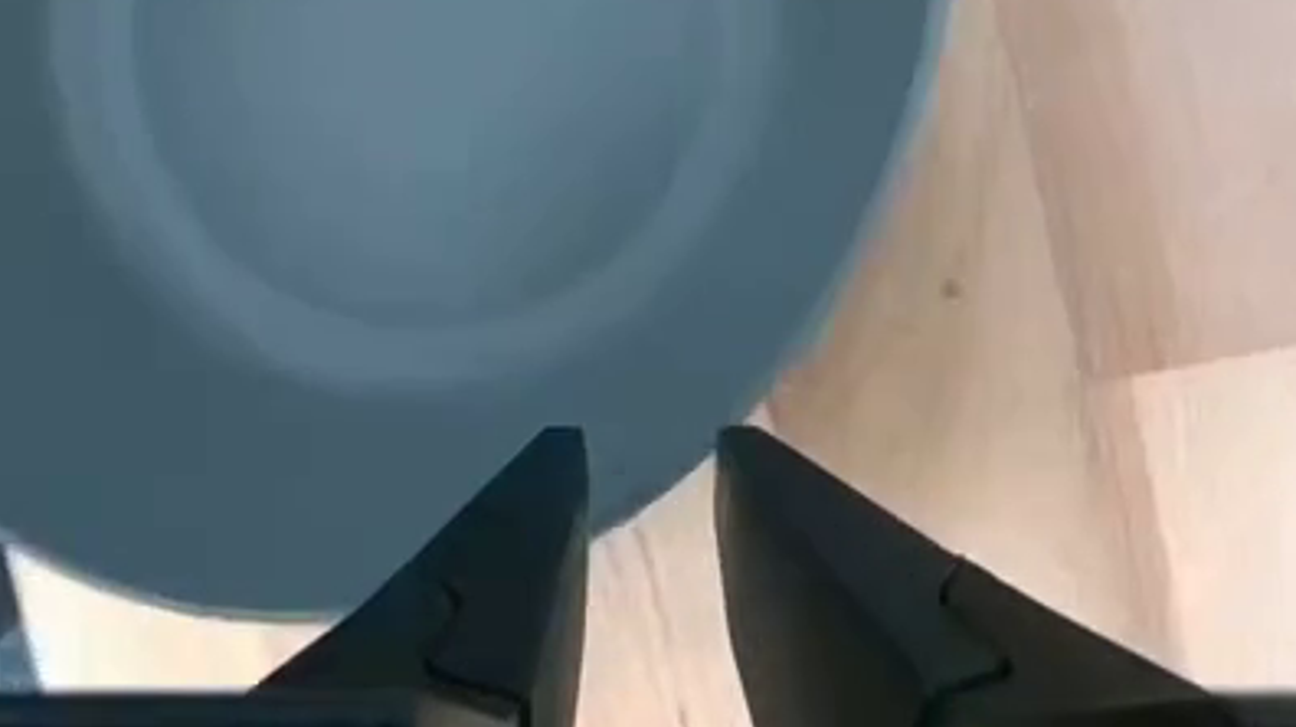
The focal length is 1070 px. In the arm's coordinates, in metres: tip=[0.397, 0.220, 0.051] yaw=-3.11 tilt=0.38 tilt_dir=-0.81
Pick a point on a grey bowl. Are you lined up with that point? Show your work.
Grey bowl: at (345, 80)
Where the gripper would land: (731, 377)
Offset right in the image: about -0.064 m
Offset up in the image: about 0.046 m
Image right, in the arm's axes = (cos(yaw), sin(yaw)) = (cos(-3.11), sin(-3.11)) = (-1.000, -0.032)
Image up, in the arm's axes = (-sin(yaw), cos(yaw)) = (0.032, -1.000)
Move = offset right * image right + offset up * image up = -0.064 * (-1.000, -0.032) + 0.046 * (0.032, -1.000) = (0.065, -0.044) m
Goal = tip + move = (0.397, 0.220) + (0.065, -0.044) = (0.462, 0.176) m
Distance to move = sqrt(0.065^2 + (-0.044)^2) = 0.078 m
Lined up (within 0.02 m)? 0.078 >= 0.02, so no
